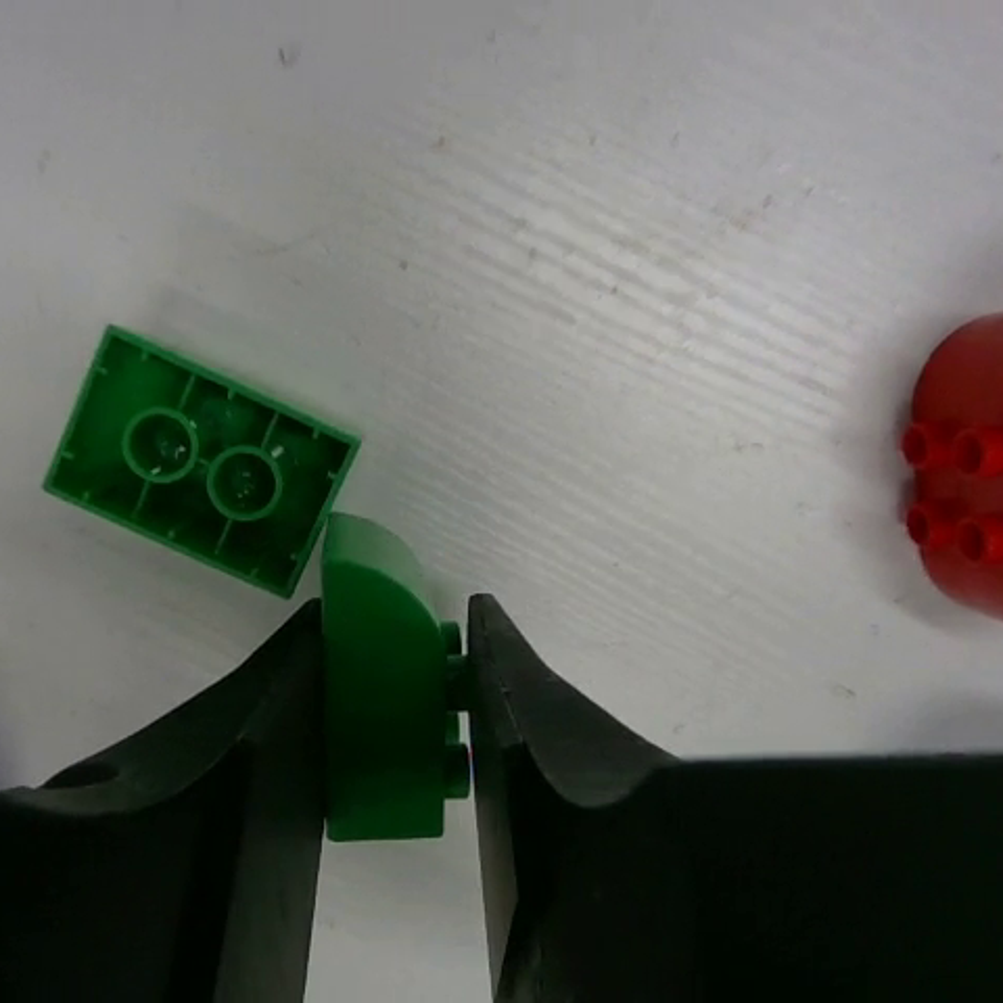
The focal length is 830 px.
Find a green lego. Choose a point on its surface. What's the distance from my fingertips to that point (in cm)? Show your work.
Where the fingertips would meet: at (403, 614), depth ≈ 14.9 cm
Green lego: at (174, 450), depth ≈ 14.8 cm
Ahead = object depth - fingertip depth = 14.8 - 14.9 = -0.1 cm
Right of the fingertips ≈ -4.1 cm
Down from the fingertips ≈ -2.9 cm
Straight-line distance = sqrt(ahead^2 + right^2 + down^2) = sqrt((-0.1)^2 + (-4.1)^2 + (-2.9)^2) = 5.0 cm
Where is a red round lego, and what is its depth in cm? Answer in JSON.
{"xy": [1001, 433], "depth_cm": 14.3}
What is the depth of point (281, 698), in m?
0.096
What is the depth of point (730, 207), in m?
0.161
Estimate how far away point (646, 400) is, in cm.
16.6
